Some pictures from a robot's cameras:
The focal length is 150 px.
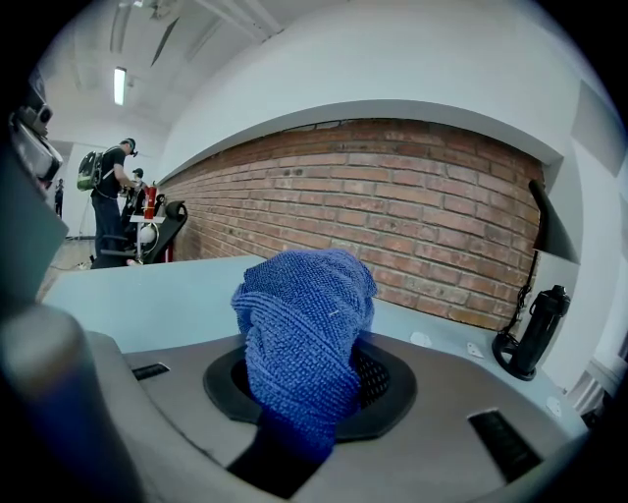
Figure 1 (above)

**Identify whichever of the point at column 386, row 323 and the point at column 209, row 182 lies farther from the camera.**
the point at column 209, row 182

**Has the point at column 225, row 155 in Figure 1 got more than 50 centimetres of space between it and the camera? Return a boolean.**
true

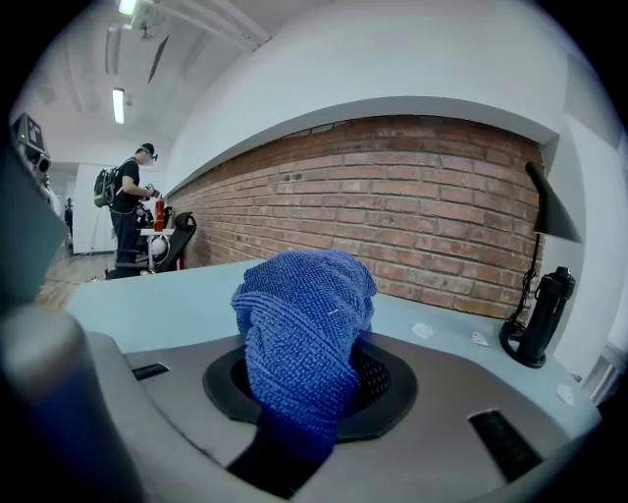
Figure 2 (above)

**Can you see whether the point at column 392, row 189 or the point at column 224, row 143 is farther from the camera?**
the point at column 224, row 143

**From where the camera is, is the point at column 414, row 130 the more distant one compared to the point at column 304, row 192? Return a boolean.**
false

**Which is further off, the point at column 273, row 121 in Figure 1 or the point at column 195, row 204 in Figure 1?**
the point at column 195, row 204 in Figure 1

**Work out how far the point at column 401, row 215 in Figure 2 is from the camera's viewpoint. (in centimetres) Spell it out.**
forty-six centimetres

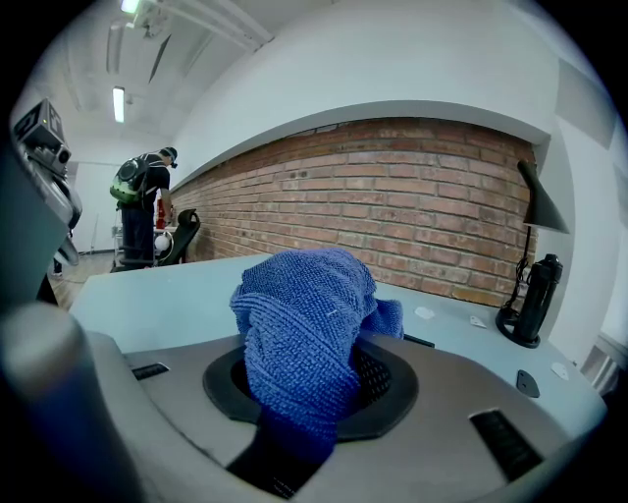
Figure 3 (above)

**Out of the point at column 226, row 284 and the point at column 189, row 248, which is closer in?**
the point at column 226, row 284

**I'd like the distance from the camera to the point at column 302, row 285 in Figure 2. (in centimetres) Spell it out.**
eight centimetres

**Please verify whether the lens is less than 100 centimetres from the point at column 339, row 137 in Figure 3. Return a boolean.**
true

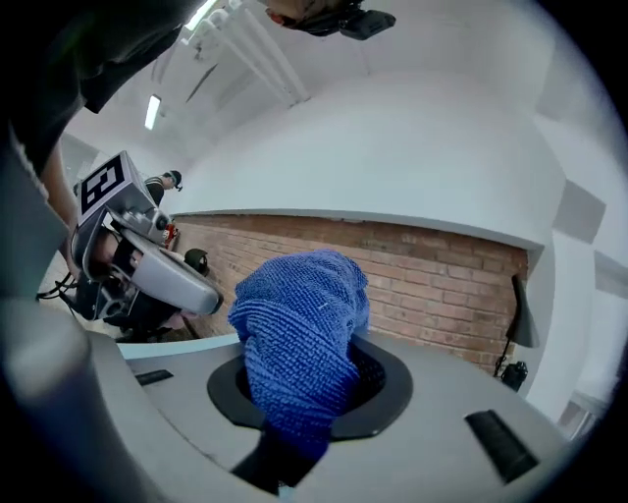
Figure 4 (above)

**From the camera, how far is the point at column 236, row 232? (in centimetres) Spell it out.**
one hundred twenty-six centimetres

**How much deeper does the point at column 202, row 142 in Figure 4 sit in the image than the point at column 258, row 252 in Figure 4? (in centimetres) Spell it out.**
one hundred thirty-nine centimetres

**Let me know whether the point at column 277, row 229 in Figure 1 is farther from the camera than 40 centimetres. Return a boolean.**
true

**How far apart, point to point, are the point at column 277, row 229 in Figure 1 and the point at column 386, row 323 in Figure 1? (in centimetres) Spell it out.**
fifty-eight centimetres

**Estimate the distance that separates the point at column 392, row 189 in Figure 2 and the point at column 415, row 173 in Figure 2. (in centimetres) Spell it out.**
ten centimetres

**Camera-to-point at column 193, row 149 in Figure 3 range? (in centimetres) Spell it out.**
one hundred twenty-six centimetres

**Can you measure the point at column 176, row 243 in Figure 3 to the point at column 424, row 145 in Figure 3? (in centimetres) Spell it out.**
one hundred eighty centimetres

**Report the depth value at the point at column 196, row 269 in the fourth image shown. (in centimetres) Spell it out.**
one hundred ten centimetres

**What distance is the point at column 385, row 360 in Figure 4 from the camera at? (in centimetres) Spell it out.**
six centimetres

